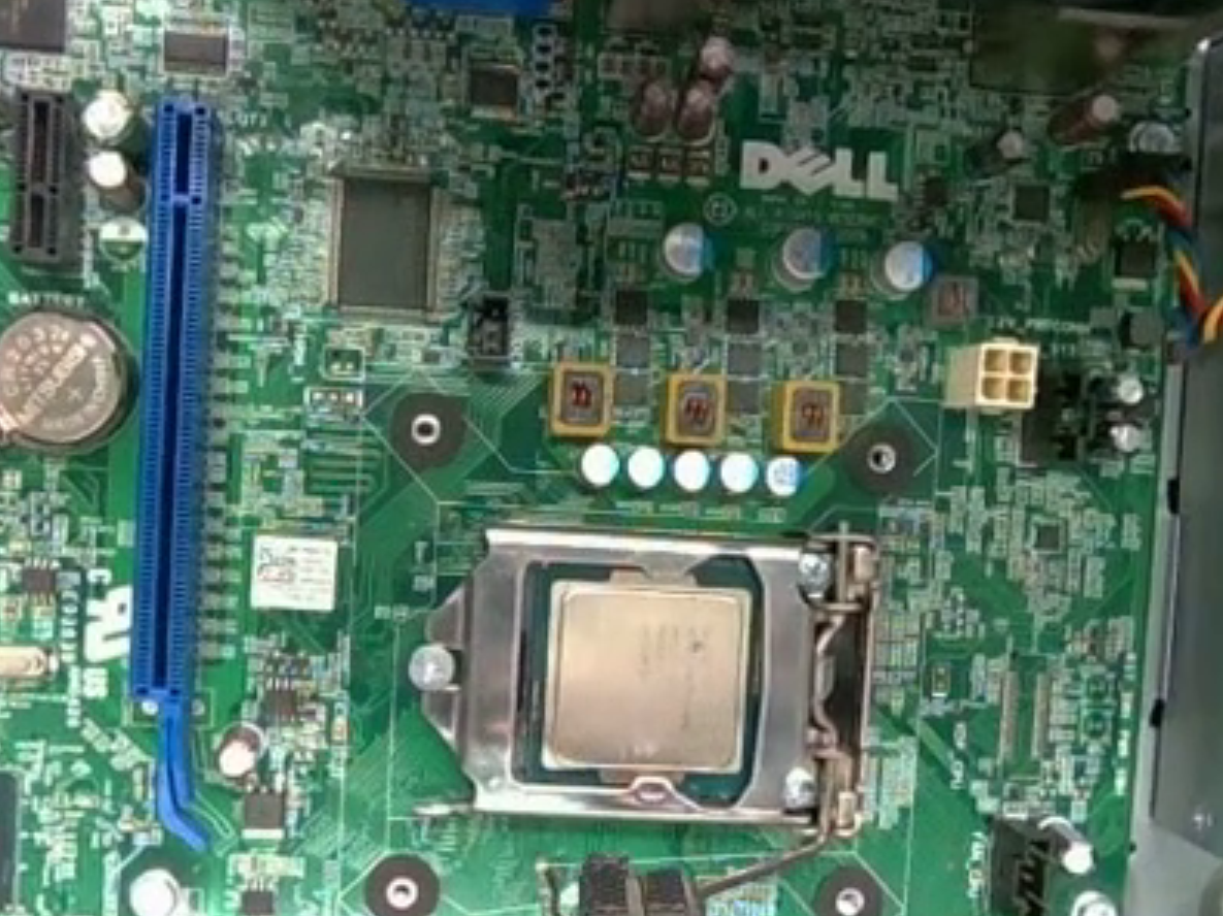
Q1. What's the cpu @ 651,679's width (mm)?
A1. Approximately 32 millimeters.

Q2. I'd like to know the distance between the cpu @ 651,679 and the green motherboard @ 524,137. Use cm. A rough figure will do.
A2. Approximately 9 centimeters.

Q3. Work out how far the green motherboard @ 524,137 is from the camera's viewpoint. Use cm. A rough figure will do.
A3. Approximately 20 centimeters.

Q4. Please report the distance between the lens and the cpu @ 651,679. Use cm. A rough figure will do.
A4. Approximately 20 centimeters.

